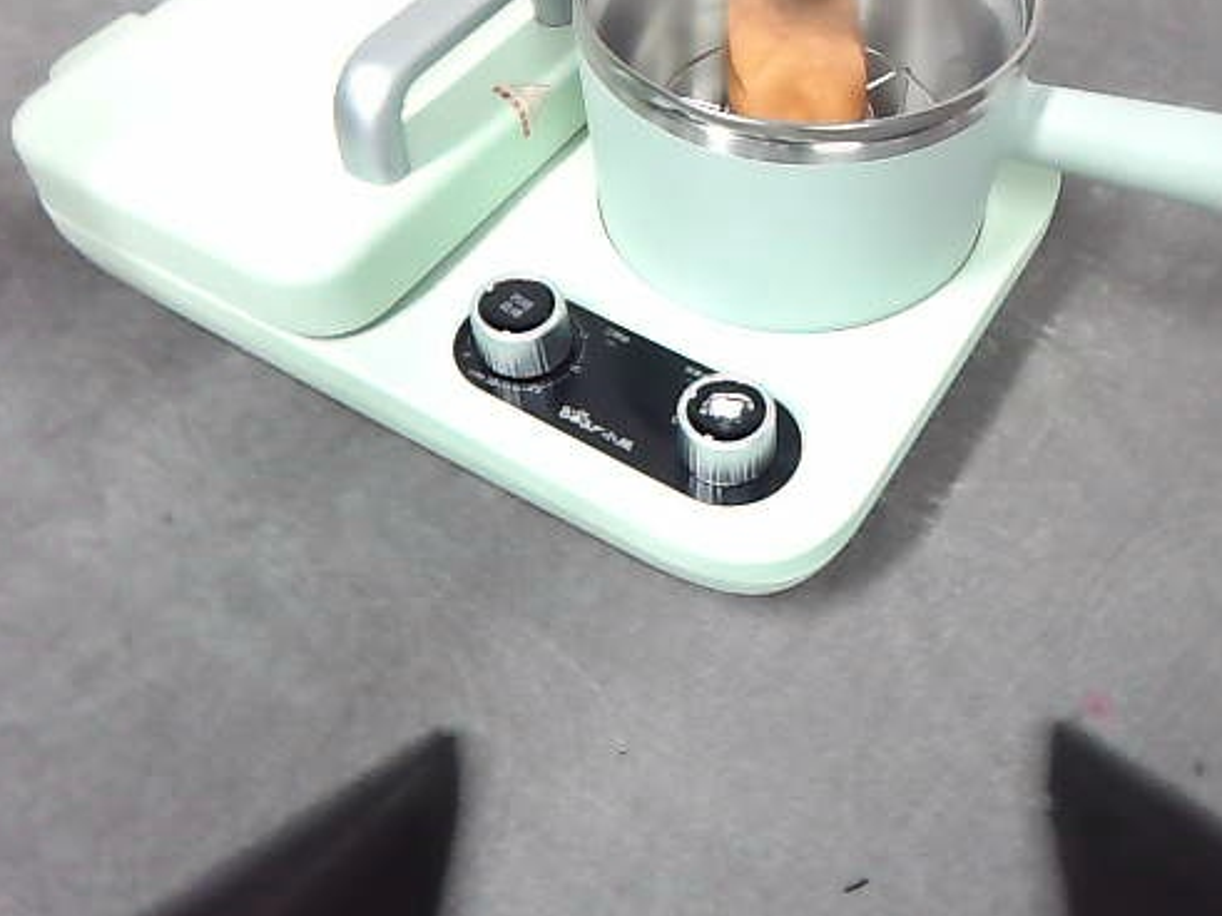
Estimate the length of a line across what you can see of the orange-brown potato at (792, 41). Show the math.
Actual size ≈ 4.5 cm
Edge pixels: (727, 41), (859, 41)
Size in pixels = 859 - 727 = 132 px
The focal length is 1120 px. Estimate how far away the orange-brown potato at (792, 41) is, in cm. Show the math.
Depth = focal length · actual size / size in pixels = 1120 · 4.5 / 132 = 38.2 cm
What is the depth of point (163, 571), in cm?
41.1
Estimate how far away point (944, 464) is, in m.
0.445
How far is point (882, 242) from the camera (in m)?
0.379
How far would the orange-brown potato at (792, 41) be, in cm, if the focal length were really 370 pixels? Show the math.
Depth = focal length · actual size / size in pixels = 370 · 4.5 / 132 = 12.6 cm
